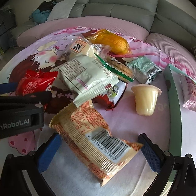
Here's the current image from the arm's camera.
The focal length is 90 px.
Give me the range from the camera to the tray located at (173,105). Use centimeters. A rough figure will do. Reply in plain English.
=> Maybe 12 cm.
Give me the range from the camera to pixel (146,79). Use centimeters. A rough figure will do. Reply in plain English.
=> Maybe 14 cm.
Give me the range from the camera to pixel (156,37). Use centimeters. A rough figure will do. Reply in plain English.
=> Maybe 42 cm.
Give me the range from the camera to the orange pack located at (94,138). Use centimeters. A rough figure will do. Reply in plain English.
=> Maybe 8 cm.
